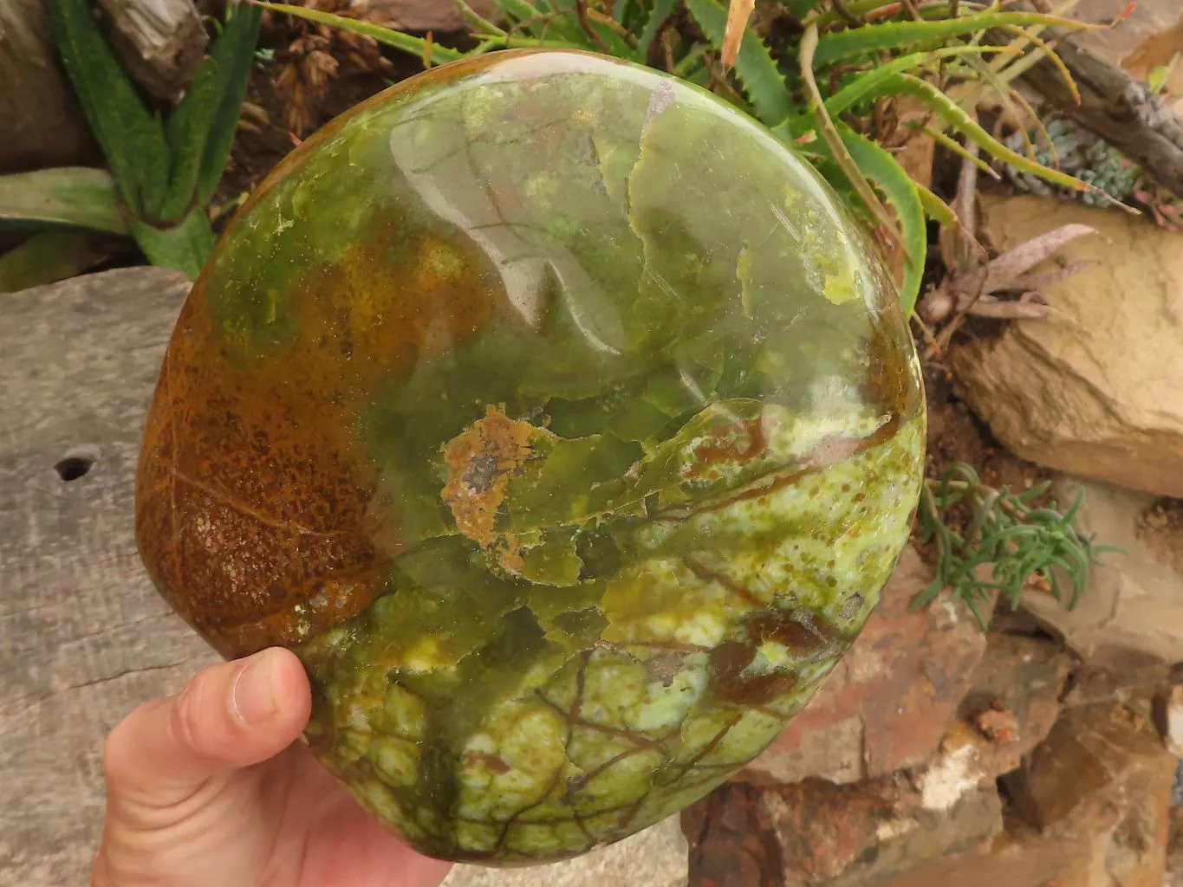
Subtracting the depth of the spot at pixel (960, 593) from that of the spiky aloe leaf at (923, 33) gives -16.0 centimetres.
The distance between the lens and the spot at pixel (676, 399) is 32.1 centimetres.
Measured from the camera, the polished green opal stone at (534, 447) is 32.2 centimetres away.
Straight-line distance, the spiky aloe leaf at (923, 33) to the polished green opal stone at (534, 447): 27.4 centimetres.
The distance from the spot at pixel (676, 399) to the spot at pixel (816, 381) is 3.8 centimetres.
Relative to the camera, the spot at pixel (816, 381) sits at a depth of 32.5 centimetres.
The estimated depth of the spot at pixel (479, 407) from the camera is 32.1 centimetres.
